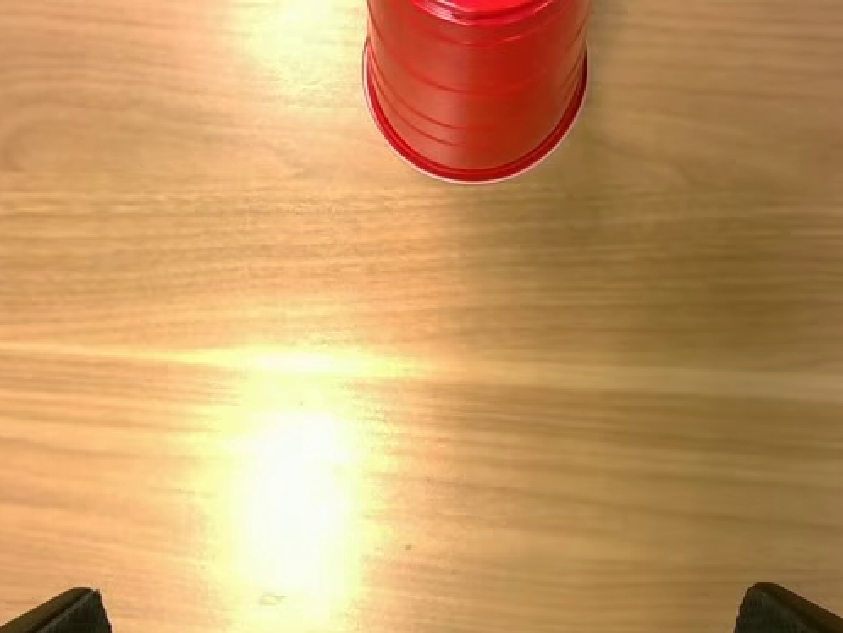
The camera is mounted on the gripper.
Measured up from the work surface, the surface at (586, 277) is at 0 cm.
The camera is 30 cm above the work surface.
